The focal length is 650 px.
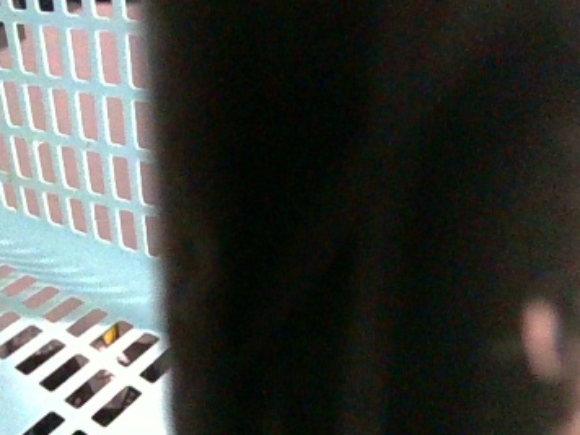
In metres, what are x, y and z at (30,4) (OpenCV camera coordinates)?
(-0.115, -0.094, 0.282)

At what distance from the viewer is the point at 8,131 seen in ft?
0.971

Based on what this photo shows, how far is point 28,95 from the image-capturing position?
1.001 feet

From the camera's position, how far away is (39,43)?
26.2 cm

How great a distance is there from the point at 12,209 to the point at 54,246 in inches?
1.38

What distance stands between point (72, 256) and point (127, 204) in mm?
49

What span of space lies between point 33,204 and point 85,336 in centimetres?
9.2

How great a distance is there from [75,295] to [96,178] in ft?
0.191

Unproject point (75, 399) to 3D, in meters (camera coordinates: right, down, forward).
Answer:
(-0.086, 0.073, 0.251)

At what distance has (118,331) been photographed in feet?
0.948

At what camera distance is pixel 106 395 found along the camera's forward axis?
25.3 centimetres

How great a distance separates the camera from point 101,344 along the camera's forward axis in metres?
0.280

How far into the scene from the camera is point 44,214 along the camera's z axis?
0.334 metres

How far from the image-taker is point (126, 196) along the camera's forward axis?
30.3 cm

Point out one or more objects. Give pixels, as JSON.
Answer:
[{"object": "dark blurred mass", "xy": [396, 258]}]
